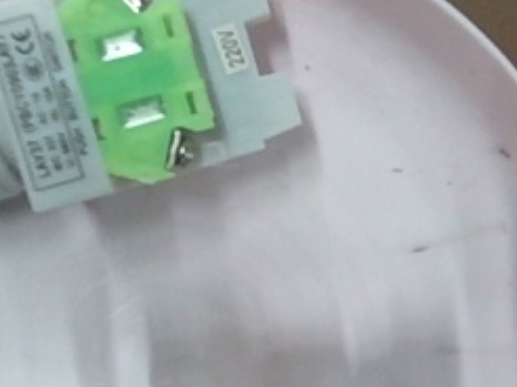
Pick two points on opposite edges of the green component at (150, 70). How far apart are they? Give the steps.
Actual span ≈ 2.0 cm
Edge pixels: (82, 91), (196, 56)
Span in the image = sqrt((196 - 82)^2 + (91 - 56)^2) = 119 px
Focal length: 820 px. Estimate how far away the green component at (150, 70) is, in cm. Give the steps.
Distance = focal length * actual span / span in the image = 820 * 2.0 / 119 = 13.8 cm
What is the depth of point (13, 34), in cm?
13.5
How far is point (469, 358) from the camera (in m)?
0.180
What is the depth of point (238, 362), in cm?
17.5
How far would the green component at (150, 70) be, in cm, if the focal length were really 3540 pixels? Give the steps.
Distance = focal length * actual span / span in the image = 3540 * 2.0 / 119 = 59.5 cm
